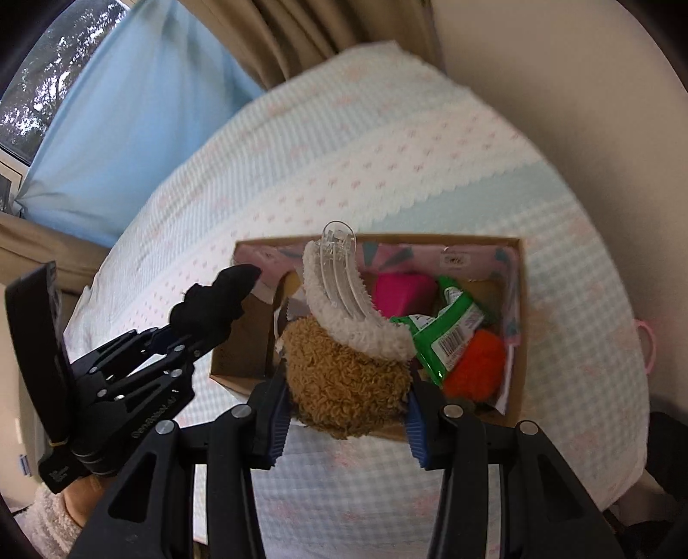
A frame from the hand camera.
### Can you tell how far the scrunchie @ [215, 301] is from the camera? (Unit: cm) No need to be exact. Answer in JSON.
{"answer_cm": 17}

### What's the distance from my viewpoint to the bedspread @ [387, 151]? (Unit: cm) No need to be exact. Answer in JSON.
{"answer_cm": 37}

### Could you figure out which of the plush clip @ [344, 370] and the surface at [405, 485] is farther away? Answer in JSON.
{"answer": "surface at [405, 485]"}

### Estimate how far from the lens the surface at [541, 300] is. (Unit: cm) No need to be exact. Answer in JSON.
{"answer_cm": 24}

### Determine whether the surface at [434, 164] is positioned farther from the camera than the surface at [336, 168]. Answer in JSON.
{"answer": false}

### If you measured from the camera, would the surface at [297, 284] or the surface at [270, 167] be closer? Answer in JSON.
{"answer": "surface at [297, 284]"}

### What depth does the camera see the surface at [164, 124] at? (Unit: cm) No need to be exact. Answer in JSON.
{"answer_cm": 65}

